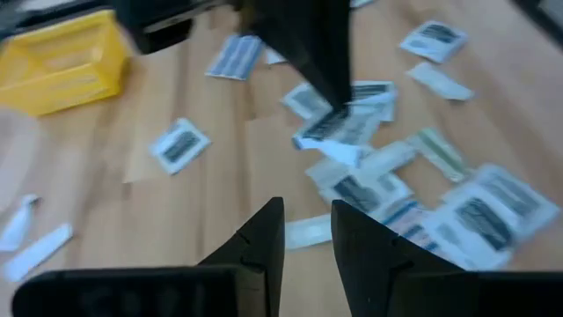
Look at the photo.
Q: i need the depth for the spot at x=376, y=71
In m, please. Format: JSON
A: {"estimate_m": 0.30}
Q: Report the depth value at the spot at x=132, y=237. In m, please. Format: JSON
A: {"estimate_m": 0.25}
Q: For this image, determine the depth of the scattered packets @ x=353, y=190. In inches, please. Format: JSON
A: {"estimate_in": 9}
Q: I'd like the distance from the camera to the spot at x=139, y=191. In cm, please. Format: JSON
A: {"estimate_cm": 28}
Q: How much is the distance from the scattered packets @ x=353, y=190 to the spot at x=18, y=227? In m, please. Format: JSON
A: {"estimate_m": 0.33}
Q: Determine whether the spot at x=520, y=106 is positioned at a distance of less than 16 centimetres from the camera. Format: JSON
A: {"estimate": false}
